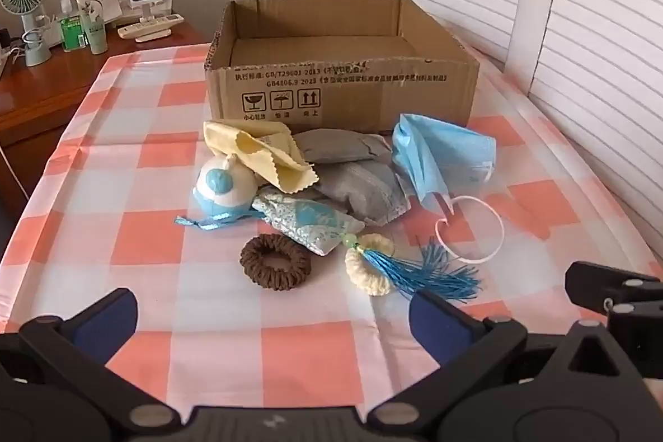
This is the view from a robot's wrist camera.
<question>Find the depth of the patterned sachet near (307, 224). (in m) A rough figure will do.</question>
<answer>0.28 m.</answer>
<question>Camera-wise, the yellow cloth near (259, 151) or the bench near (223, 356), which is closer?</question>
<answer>The bench.</answer>
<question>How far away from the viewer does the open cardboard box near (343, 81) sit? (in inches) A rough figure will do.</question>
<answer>14 in.</answer>
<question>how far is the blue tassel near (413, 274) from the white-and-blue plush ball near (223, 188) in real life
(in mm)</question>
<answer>142 mm.</answer>
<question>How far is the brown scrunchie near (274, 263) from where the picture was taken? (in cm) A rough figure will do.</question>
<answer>28 cm.</answer>
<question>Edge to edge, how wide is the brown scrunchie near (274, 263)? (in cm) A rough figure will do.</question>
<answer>5 cm.</answer>
